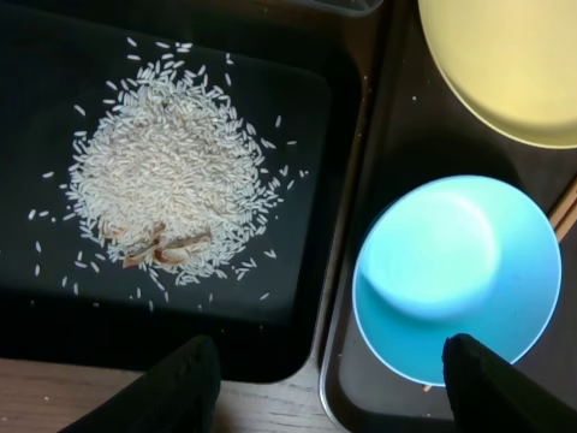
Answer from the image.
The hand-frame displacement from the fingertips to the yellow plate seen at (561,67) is 14.9 cm to the right, 4.9 cm up and 19.3 cm forward.
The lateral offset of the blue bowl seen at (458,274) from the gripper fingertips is 8.7 cm to the right.
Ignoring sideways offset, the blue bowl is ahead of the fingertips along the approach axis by 14.7 cm.
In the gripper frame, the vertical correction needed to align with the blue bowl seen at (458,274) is 7.7 cm down.
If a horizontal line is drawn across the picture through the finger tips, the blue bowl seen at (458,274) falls above it.
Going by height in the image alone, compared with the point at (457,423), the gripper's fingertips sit higher.
